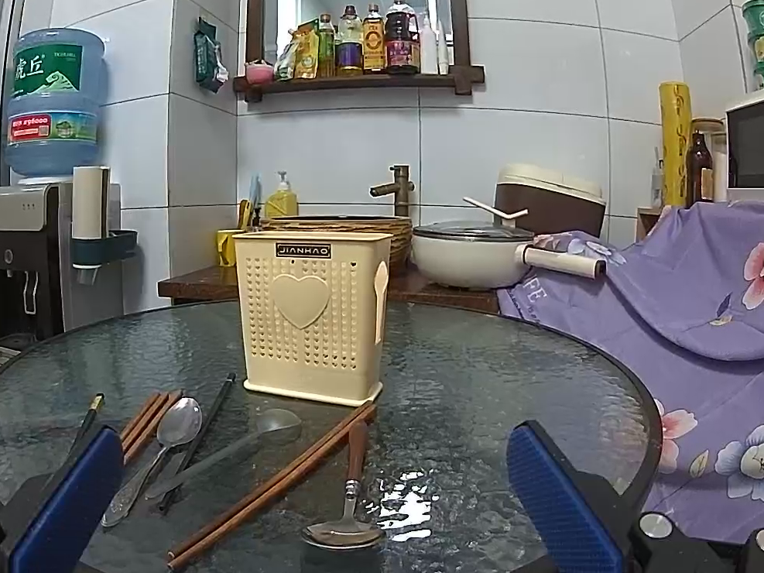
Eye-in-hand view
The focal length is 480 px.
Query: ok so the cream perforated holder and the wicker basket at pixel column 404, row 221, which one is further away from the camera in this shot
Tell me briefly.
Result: the wicker basket
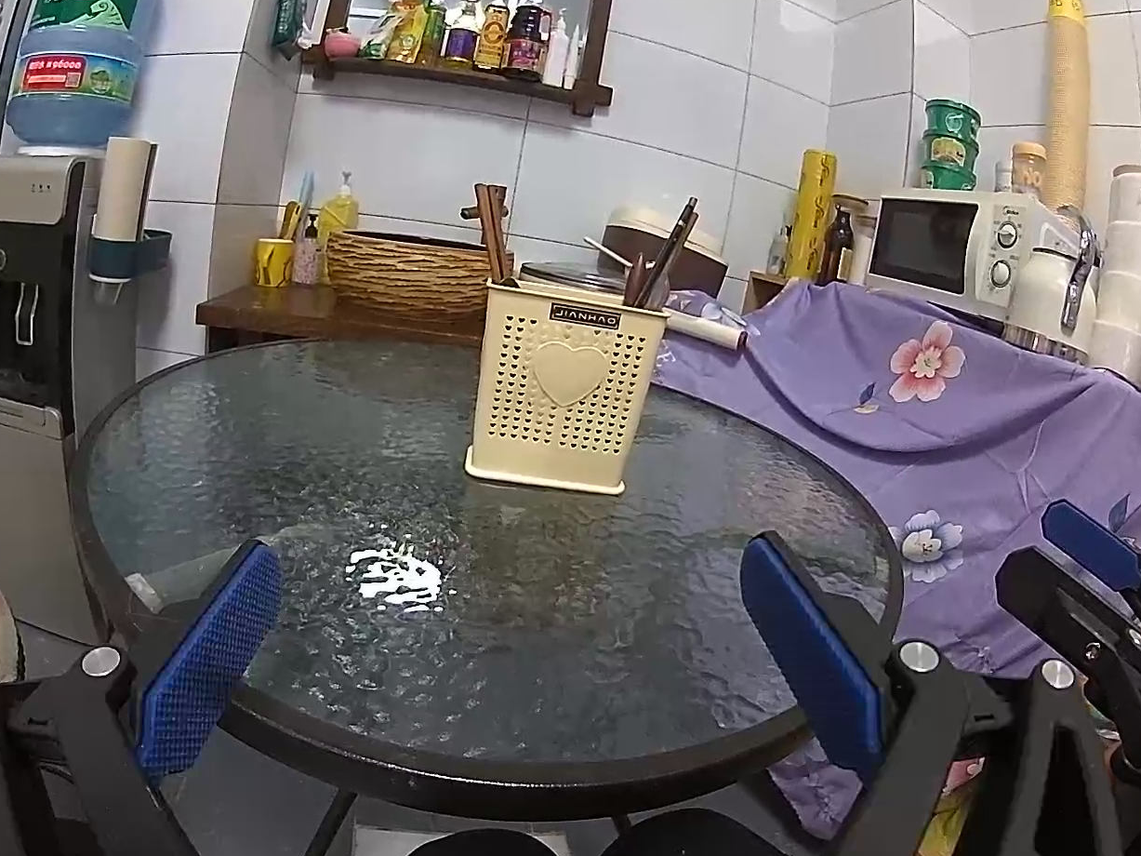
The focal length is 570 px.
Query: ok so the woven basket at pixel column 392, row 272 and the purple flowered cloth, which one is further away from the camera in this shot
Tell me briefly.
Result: the woven basket
